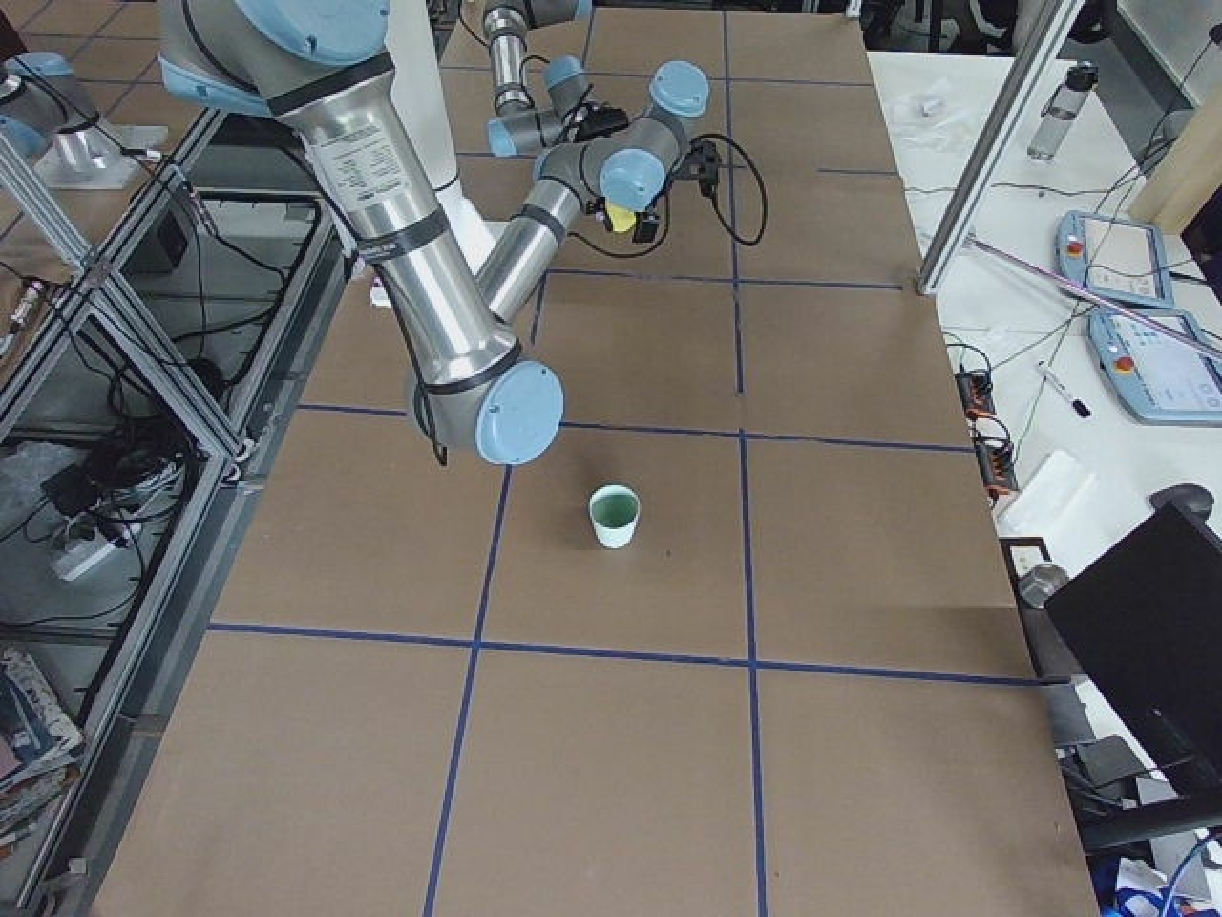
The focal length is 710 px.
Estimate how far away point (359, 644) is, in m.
1.024
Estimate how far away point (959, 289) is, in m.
1.603
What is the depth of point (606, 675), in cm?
99.8
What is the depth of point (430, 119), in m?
1.177
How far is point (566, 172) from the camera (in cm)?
97.7
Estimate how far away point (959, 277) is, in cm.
162.3
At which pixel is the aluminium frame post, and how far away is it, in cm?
(1049, 33), 101.7 cm
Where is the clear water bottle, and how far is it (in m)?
(1066, 102), 1.814 m
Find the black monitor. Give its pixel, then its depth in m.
(1138, 627), 0.839 m
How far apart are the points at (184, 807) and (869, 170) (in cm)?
180.2
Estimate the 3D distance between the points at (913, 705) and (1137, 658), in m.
0.270
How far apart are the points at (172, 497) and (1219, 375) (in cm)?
254.5
